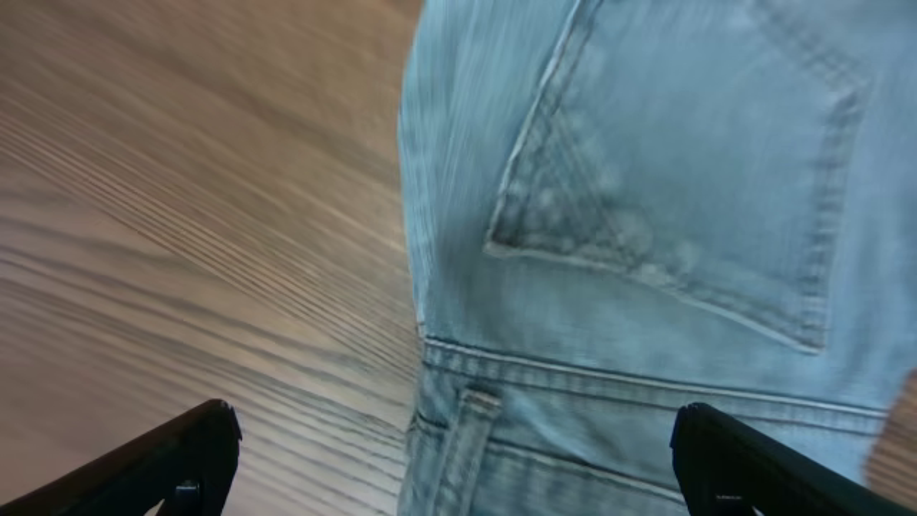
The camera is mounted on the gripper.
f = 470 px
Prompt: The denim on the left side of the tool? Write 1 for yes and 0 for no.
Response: 0

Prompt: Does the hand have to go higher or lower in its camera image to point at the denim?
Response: Up.

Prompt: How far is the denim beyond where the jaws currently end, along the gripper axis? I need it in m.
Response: 0.134 m.

